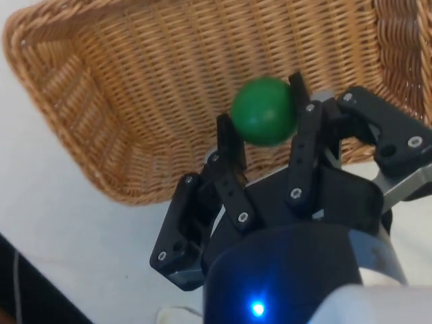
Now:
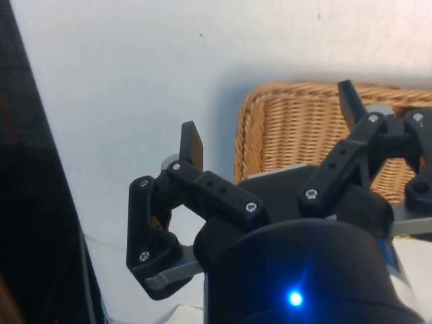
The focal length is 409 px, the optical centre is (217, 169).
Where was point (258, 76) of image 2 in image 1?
hidden
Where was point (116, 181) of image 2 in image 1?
[9, 189]
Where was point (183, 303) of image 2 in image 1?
[165, 304]
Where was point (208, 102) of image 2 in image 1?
hidden
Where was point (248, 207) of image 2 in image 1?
moved
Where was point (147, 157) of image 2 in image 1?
[16, 153]
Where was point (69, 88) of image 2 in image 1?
out of view
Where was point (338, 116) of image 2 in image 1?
[166, 33]
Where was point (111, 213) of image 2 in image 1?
[29, 224]
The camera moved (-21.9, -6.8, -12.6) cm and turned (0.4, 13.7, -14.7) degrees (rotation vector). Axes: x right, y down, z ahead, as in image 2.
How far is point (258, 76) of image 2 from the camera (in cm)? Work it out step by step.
In image 1: hidden, so can't triangulate
Depth ≈ 43.2 cm
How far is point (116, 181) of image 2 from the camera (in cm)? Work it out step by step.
In image 1: (9, 189)
Lens distortion: small
With the camera's turn undone = (9, 189) rotated by (-0.4, -13.7, 14.7) degrees = (-131, 119)
Disparity in x = -131 - 116 = -247 px
Pixels from centre = -131 - 217 = -348 px
Depth = (focal length × move right - pixels from centre × move ahead) / disparity = (409 × (-21.9) - (-348) × (-12.6)) / (-247) = (-8957.1 - 4384.8) / (-247) = -13341.9 / (-247) = 54.0 cm
